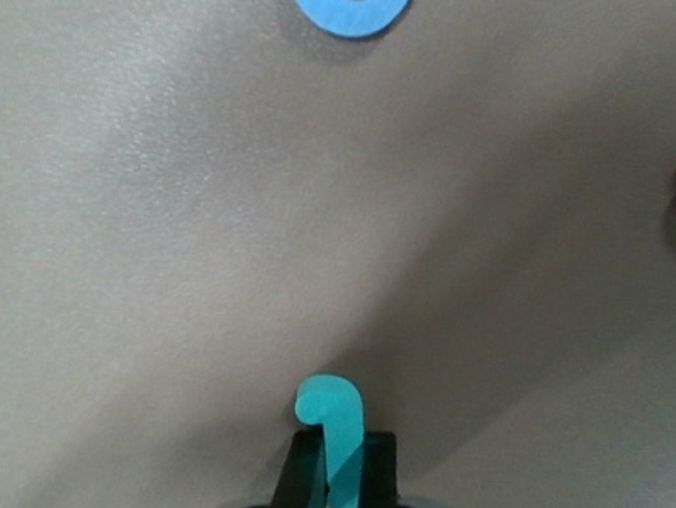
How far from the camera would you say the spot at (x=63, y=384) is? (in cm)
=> 15.8 cm
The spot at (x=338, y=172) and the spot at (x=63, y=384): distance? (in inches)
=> 3.2 in
